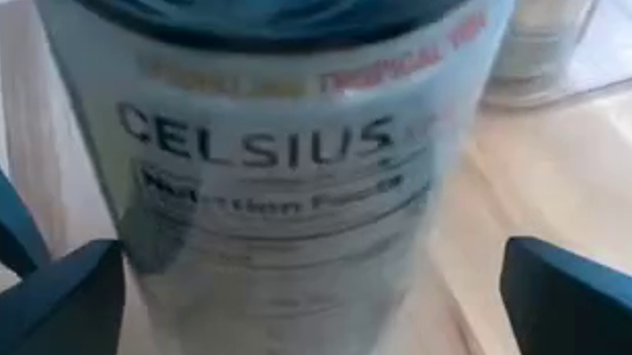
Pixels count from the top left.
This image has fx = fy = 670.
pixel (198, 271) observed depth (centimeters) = 9
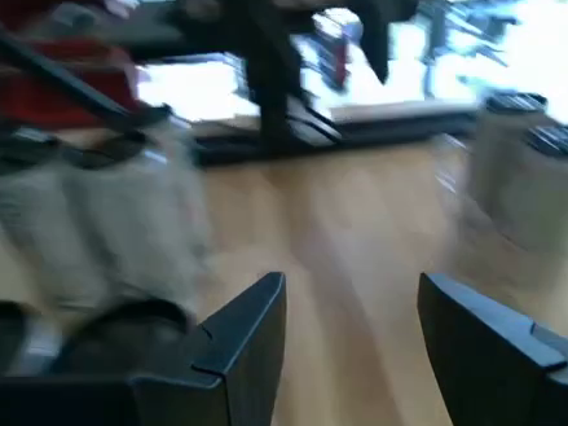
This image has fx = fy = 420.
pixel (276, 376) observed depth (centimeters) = 9
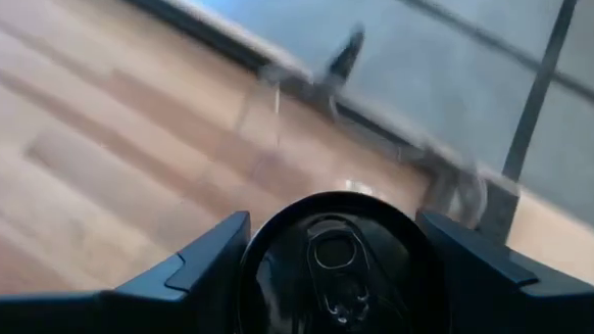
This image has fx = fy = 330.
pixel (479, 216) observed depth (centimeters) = 30
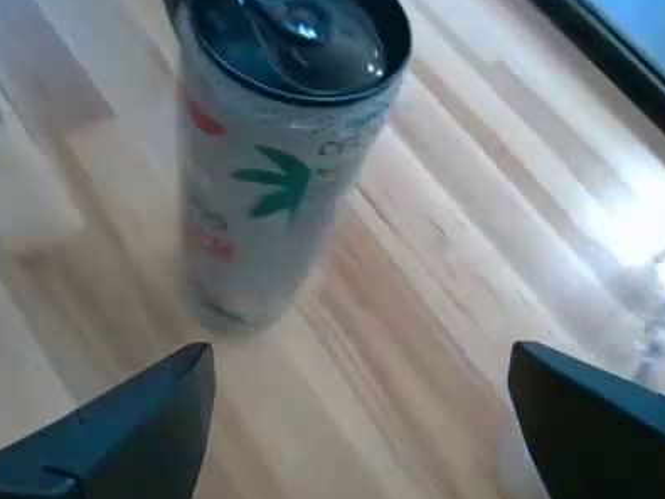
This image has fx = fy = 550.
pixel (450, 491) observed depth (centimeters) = 24
